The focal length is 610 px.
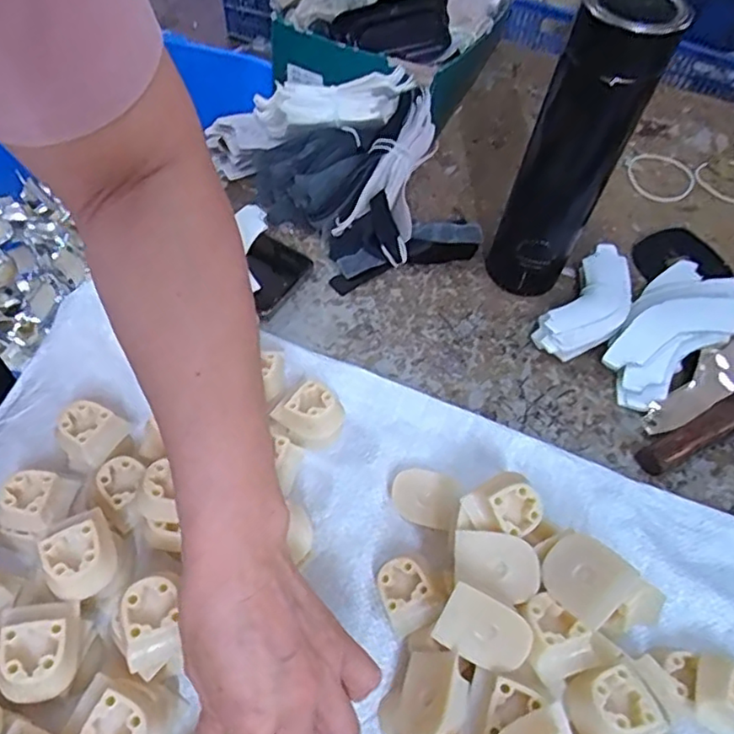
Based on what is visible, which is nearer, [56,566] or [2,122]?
[2,122]

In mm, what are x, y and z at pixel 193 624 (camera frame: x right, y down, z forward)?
(-78, 115, 265)

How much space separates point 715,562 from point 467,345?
0.231 metres

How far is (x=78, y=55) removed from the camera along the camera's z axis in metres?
0.224

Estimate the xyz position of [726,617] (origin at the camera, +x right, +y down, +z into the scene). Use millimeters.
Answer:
(224, 157, 389)

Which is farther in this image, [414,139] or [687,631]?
[414,139]

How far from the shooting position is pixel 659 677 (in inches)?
13.63

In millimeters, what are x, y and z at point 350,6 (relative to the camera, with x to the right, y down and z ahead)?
(-17, -335, 588)

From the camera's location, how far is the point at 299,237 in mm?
564

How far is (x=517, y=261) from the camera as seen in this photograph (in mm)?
519

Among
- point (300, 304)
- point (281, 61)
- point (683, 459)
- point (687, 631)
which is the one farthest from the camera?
point (281, 61)

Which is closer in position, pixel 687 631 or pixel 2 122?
pixel 2 122

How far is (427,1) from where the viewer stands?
1.860ft

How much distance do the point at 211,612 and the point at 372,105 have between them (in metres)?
0.451

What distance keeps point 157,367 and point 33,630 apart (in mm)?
155

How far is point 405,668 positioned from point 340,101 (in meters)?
0.472

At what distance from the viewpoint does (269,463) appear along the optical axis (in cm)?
30.0

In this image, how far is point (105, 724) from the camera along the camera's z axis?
11.49 inches

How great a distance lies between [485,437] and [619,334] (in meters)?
0.154

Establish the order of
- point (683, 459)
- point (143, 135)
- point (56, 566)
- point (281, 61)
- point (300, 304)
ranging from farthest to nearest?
point (281, 61), point (300, 304), point (683, 459), point (56, 566), point (143, 135)

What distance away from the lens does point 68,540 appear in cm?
32.6

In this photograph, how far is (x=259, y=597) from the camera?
0.899ft

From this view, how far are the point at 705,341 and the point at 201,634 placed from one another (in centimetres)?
44.2
